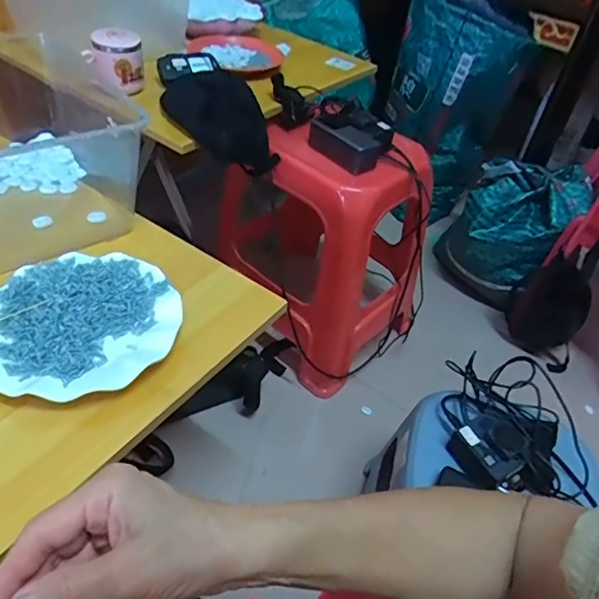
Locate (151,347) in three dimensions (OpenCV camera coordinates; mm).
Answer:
(-138, 44, 473)

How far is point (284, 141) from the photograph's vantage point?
2.975 feet

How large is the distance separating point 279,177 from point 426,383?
20.71 inches

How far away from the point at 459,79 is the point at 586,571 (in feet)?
3.701

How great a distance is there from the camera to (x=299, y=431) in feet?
3.391

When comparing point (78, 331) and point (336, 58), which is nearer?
point (78, 331)

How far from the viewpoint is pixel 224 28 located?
1006 mm

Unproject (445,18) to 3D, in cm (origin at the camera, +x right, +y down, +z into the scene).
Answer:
(32.5, -62.3, 112.9)

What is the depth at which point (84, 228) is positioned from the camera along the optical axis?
60.8 centimetres

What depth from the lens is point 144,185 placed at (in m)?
1.107

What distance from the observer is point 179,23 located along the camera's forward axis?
953mm

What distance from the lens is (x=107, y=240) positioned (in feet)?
1.998

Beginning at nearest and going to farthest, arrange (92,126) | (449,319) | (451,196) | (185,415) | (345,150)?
(92,126), (345,150), (185,415), (449,319), (451,196)

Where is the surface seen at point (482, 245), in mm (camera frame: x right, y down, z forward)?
(413, -121, 1145)

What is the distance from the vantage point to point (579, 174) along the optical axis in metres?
1.165

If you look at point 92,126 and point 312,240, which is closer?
point 92,126

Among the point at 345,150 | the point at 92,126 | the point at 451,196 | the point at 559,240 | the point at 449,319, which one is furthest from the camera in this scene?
the point at 451,196

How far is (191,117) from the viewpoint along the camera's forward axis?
845 millimetres

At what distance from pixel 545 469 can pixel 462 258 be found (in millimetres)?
665

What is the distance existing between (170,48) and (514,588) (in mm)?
1009

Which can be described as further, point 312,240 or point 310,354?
point 310,354

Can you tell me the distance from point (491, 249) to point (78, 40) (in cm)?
93.9

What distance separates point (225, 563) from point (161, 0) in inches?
38.28
